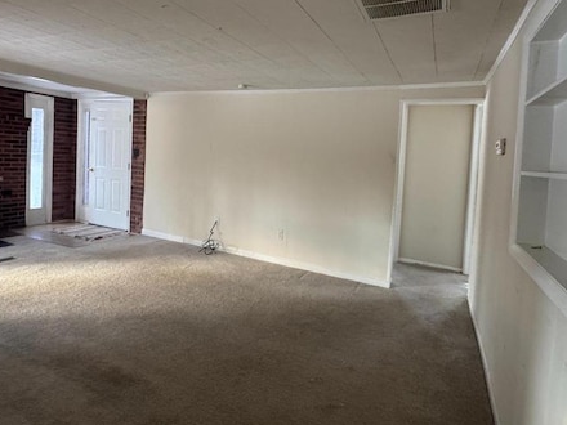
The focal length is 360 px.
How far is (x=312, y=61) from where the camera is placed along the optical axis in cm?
308

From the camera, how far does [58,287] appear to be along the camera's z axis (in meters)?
3.64

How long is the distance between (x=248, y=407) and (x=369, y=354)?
103 centimetres

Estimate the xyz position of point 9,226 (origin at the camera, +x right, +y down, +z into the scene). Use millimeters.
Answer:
(-4307, 177, 5737)

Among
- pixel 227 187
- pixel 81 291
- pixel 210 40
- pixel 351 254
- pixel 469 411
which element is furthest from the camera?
pixel 227 187

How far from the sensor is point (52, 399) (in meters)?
2.12

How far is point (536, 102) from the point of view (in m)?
1.70

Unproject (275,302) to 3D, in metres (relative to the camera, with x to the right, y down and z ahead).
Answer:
(-0.08, 0.85, 3.61)

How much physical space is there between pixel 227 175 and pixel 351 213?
6.29 feet

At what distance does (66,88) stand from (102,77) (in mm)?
1549

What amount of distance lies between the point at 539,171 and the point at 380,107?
2.51m

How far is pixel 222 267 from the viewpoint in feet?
15.0

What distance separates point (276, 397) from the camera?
224 cm

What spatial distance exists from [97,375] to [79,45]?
2634 mm

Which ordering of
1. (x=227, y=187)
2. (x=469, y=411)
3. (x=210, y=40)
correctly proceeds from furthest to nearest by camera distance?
(x=227, y=187)
(x=210, y=40)
(x=469, y=411)

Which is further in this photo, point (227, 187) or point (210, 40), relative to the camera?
point (227, 187)

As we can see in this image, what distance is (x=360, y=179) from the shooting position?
4.19 m

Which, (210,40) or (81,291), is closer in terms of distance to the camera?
(210,40)

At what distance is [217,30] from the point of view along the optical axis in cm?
243

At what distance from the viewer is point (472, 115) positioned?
14.8ft

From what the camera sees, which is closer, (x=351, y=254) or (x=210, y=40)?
(x=210, y=40)

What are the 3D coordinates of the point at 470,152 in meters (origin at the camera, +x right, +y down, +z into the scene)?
(2.47, -0.81, 4.58)

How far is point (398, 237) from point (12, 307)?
451cm
